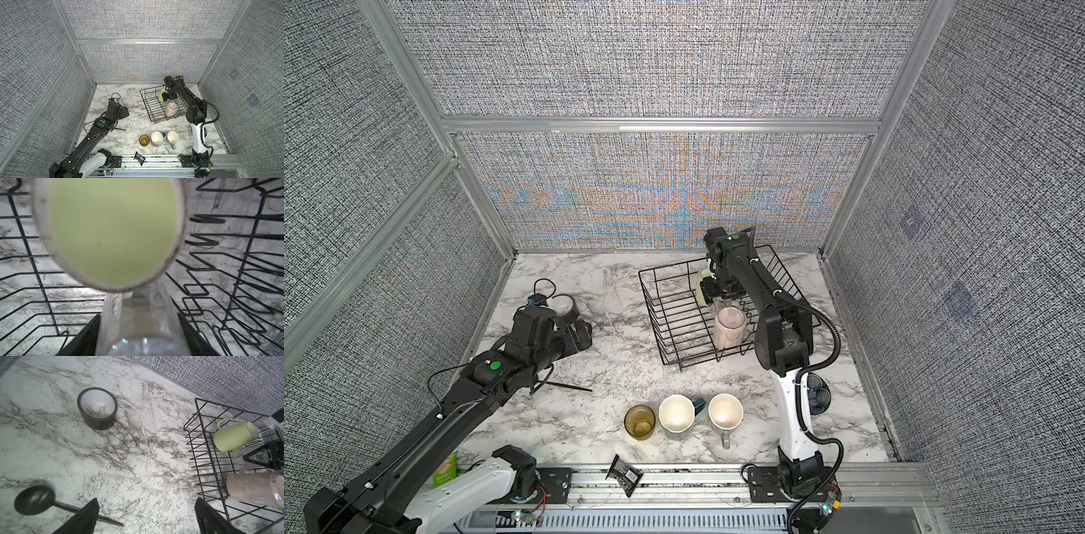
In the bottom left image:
the black tape roll at <97, 408> along-axis offset from the jaw tips = 25.7 cm.
Image vertical correction to aim the gripper at the black tape roll at <97, 408> = Up.
side offset from the fingertips to the black spoon at <34, 500> = 20.5 cm left.
